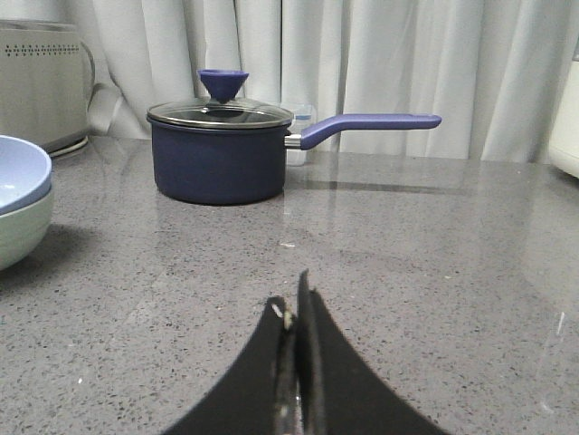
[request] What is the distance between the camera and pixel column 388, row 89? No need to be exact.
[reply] 72 cm
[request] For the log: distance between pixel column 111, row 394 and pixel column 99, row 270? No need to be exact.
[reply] 14 cm
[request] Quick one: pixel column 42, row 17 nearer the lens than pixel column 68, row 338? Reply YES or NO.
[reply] NO
